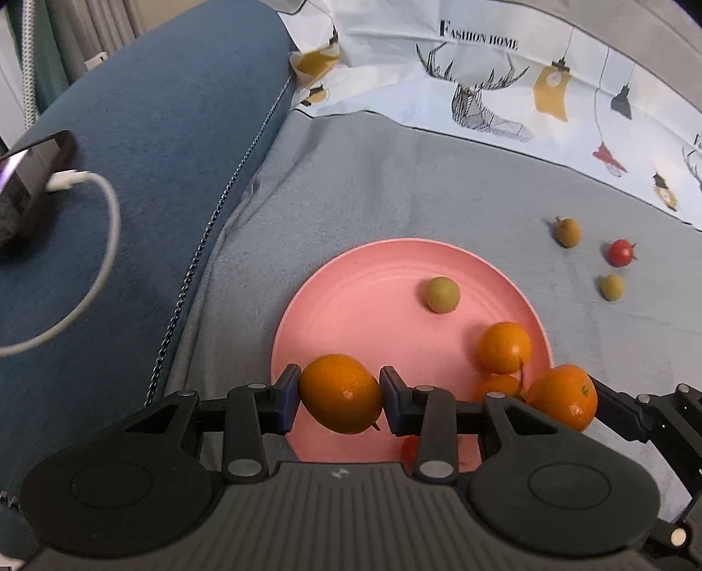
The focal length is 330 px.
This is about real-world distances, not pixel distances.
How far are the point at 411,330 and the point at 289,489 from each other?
0.193 metres

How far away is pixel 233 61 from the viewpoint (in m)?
0.242

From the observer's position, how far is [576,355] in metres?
0.227

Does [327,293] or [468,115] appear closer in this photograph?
[327,293]

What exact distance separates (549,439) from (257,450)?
0.070 metres

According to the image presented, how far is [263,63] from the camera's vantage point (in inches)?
11.31

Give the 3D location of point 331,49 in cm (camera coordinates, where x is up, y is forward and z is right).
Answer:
(34.1, 36.3, -1.7)

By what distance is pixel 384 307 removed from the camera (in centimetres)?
24.3

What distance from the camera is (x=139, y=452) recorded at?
5.7 cm

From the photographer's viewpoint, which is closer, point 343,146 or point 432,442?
point 432,442

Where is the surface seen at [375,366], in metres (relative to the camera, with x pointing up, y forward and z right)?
(-0.051, 0.223, 0.023)

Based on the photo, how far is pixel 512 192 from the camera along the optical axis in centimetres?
31.7

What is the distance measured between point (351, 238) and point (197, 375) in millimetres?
164

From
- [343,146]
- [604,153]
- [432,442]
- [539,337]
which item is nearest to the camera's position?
[432,442]

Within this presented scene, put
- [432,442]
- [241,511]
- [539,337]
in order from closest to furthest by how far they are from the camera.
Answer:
[241,511]
[432,442]
[539,337]

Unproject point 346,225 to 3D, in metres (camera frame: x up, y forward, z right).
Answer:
(0.059, 0.280, 0.003)

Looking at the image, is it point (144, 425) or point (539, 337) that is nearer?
point (144, 425)

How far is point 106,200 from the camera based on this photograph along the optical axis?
5.16 inches

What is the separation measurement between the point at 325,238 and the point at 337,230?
0.54 inches

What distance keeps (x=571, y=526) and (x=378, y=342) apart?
0.647 feet

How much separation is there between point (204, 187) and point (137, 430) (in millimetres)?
207

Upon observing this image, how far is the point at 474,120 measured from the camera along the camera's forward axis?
37.5 cm

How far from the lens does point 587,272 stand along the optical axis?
0.269 meters
